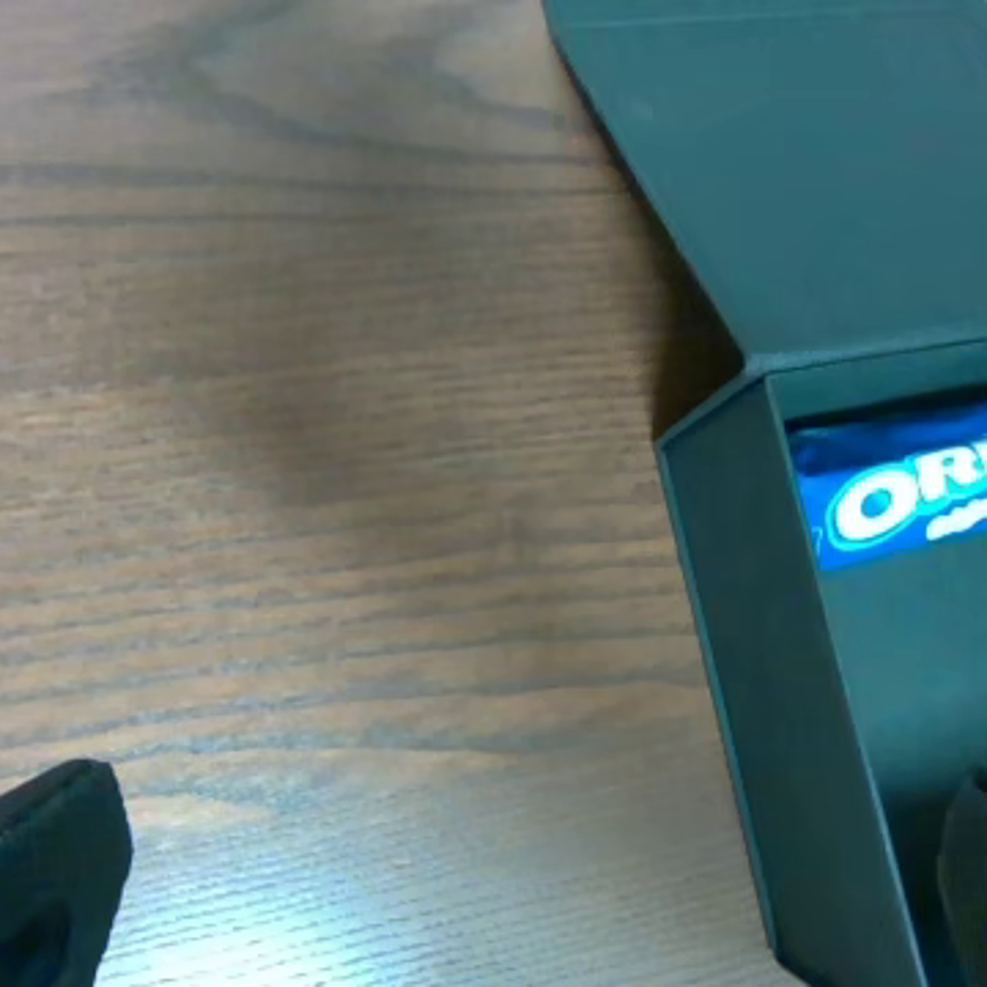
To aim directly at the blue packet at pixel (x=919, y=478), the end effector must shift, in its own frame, down.
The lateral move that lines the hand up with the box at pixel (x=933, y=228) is 13.4 cm to the right.
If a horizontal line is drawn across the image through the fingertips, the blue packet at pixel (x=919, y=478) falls above it.
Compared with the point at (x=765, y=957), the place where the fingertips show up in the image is higher.
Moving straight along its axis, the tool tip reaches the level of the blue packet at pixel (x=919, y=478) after 19.1 cm.
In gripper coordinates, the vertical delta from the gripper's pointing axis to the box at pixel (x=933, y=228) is 2.3 cm up.
